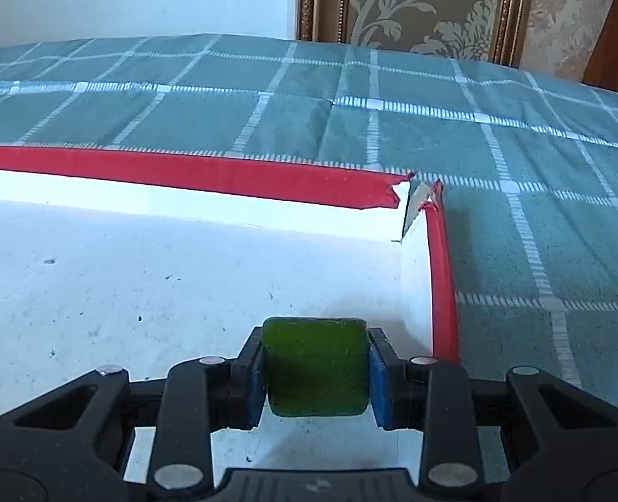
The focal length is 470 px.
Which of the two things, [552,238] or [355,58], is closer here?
[552,238]

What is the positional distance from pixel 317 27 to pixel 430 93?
0.378 metres

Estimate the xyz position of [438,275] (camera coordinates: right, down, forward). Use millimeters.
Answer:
(48, 9, 171)

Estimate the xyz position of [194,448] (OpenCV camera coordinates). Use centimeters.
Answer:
(-1.7, 3.0, 6.4)

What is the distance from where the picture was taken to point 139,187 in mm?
228

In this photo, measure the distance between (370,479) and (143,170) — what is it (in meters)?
0.204

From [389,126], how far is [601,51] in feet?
2.543

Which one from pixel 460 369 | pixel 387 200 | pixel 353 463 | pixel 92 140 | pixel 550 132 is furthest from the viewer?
pixel 550 132

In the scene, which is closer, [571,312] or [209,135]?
[571,312]

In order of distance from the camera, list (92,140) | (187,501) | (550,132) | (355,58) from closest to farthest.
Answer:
(187,501) → (92,140) → (550,132) → (355,58)

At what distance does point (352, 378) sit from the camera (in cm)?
11.9

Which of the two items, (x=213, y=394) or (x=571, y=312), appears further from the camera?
(x=571, y=312)

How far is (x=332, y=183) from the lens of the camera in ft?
0.714

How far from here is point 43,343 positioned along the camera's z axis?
170 mm

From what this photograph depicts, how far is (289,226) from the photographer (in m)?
0.228

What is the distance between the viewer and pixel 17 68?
0.444 m

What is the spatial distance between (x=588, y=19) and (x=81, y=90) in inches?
37.88

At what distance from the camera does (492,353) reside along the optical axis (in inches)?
7.15

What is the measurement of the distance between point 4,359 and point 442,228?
19.1 centimetres

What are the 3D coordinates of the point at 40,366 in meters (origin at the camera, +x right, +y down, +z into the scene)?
(-0.108, 0.048, 0.162)

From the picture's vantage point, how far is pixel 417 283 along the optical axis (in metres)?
0.191

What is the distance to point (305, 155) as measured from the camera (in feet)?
0.978

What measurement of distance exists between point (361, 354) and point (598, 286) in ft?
0.546
